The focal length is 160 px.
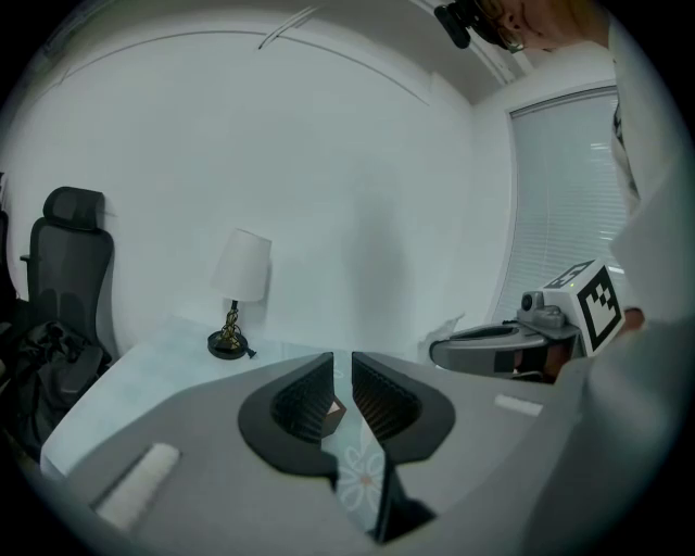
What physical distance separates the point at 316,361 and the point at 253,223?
21.80 inches

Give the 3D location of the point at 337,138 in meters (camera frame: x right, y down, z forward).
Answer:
(-0.038, -0.548, 0.535)

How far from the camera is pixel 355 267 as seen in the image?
25.67 inches

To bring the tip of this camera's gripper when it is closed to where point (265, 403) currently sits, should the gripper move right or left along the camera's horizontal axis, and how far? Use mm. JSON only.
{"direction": "left", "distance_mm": 40}

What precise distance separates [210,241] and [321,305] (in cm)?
46.8

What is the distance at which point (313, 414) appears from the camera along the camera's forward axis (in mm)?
79

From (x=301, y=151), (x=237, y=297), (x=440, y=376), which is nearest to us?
(x=440, y=376)

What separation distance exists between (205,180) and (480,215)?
1.24m

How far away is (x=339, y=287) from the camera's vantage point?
64.2 cm

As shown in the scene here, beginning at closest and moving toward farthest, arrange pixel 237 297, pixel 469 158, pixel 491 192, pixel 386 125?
pixel 237 297 → pixel 386 125 → pixel 491 192 → pixel 469 158

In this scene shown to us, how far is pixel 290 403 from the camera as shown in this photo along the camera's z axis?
2.47 inches

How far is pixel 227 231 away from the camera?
47.3 cm

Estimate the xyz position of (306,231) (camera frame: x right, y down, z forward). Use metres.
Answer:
(-0.143, -0.161, 0.567)

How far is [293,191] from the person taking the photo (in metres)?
0.53

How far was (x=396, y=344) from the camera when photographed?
796 mm

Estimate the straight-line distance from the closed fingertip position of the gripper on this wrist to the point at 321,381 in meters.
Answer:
0.03

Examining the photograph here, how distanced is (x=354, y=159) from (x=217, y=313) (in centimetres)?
78.7

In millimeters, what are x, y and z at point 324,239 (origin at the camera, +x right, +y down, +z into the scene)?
(-84, -137, 592)

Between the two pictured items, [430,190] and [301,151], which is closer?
[301,151]

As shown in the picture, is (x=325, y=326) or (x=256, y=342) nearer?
(x=256, y=342)

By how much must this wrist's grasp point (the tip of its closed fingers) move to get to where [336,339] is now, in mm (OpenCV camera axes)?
(-54, 216, 563)

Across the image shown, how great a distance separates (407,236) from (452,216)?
353mm

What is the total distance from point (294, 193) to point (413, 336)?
87.7 centimetres

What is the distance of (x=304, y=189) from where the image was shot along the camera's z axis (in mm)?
537

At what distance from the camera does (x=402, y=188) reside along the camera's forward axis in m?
0.66

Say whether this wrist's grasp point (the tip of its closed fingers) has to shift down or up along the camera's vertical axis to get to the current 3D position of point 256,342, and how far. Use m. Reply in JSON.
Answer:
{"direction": "down", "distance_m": 0.189}

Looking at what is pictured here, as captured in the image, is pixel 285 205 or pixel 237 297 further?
pixel 285 205
